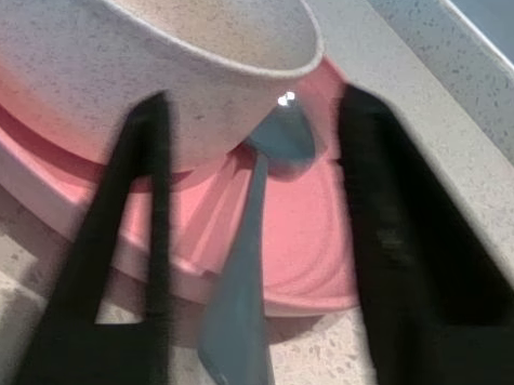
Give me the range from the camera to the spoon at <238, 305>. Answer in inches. 7.3 inches
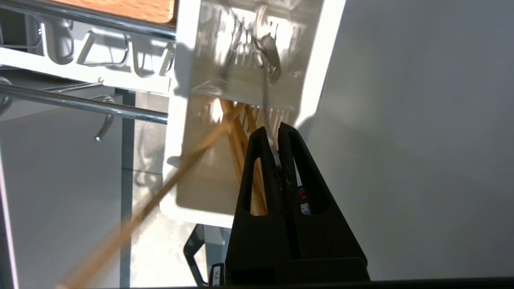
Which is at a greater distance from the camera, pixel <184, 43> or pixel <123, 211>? Pixel <123, 211>
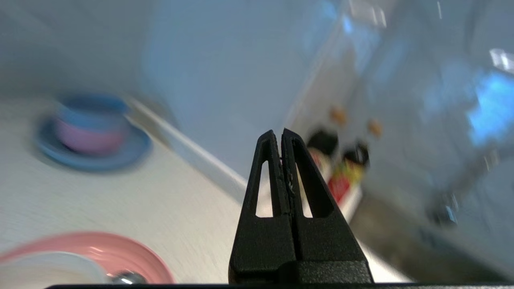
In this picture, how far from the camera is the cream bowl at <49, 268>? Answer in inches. 11.0 inches
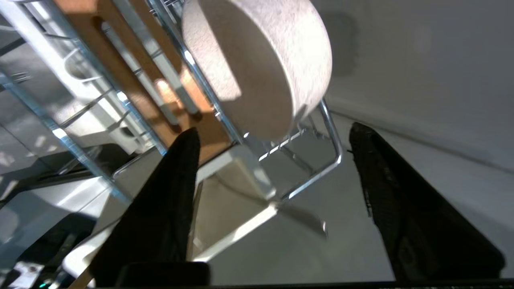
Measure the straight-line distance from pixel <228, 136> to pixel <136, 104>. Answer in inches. 2.7 inches
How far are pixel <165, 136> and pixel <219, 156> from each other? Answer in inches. 1.7 inches
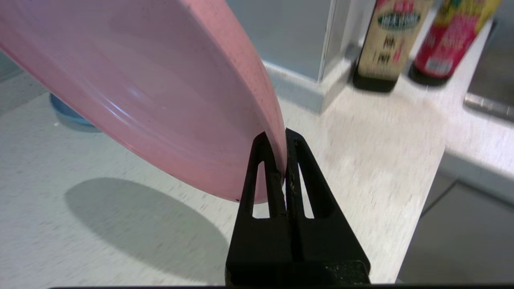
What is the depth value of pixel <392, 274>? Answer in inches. 11.0 inches
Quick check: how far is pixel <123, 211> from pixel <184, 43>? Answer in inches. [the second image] 31.8 inches
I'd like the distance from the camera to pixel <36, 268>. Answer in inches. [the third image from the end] 10.9 inches
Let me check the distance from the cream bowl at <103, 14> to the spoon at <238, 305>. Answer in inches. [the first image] 3.2 inches
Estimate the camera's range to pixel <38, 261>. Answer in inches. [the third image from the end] 11.0 inches
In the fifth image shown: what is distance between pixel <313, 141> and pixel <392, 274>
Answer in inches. 7.6 inches
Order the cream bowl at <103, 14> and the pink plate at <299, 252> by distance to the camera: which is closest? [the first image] The cream bowl
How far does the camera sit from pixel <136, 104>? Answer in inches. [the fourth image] 7.0 inches
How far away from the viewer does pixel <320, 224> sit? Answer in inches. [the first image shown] 9.8 inches
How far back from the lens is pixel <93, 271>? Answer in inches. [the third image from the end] 11.6 inches
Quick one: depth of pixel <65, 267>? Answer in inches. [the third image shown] 11.3 inches
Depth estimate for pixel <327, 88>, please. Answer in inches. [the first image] 12.3 inches
